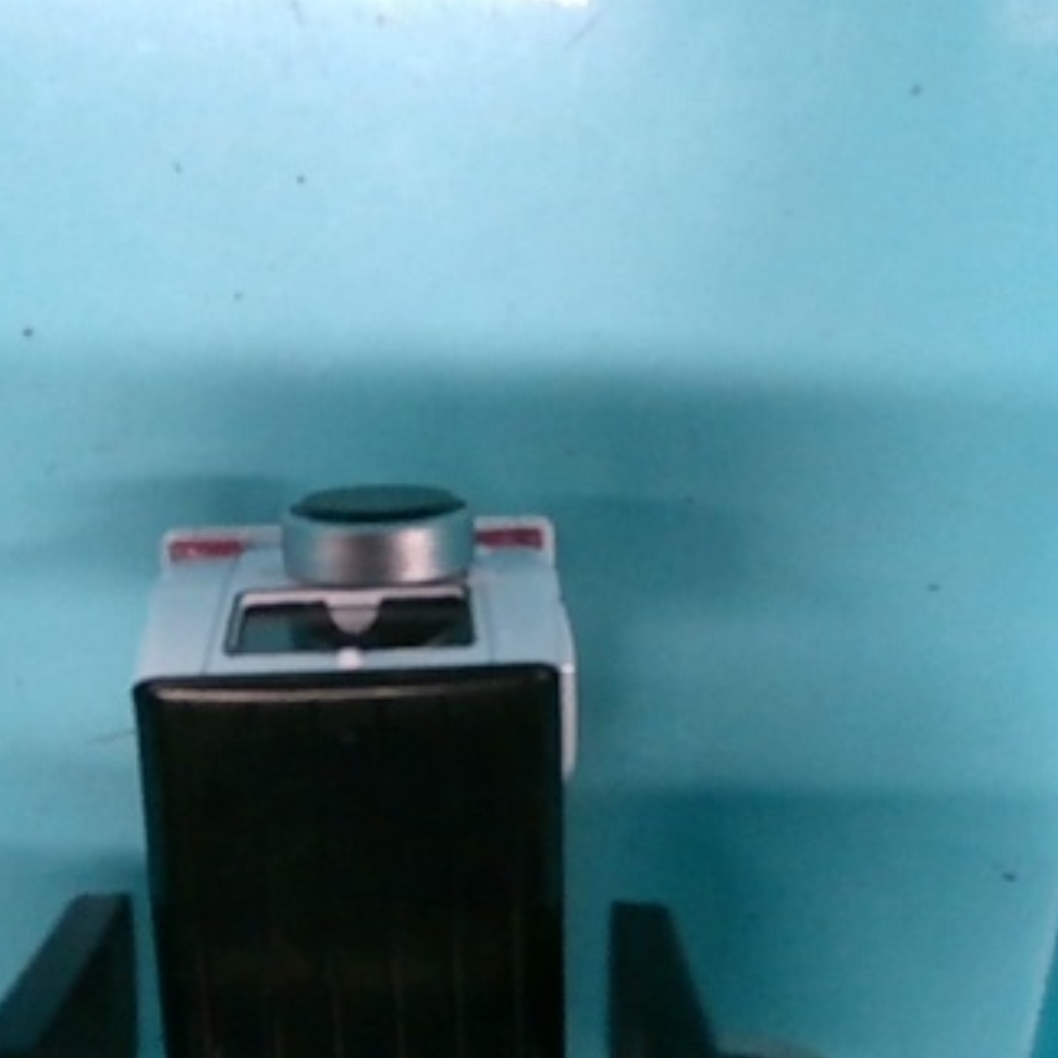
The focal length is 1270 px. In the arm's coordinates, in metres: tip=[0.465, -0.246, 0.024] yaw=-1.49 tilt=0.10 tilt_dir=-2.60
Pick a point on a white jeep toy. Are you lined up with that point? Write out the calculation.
White jeep toy: pixel (357, 948)
Going straight down, the gripper lands at: (378, 968)
Gap right in the picture ≈ -0.002 m
Gap up in the picture ≈ 0.018 m
Picture right, in the arm's axes = (cos(yaw), sin(yaw)) = (cos(-1.49), sin(-1.49)) = (0.081, -0.997)
Picture up, in the arm's axes = (-sin(yaw), cos(yaw)) = (0.997, 0.081)
Move = gap right × picture right + gap up × picture up = -0.002 × (0.081, -0.997) + 0.018 × (0.997, 0.081) = (0.018, 0.003) m
Goal = tip + move = (0.465, -0.246) + (0.018, 0.003) = (0.483, -0.243) m
Length of the move = √(0.018² + 0.003²) = 0.018 m
Lined up (within 0.02 m)? 0.018 < 0.02, so yes
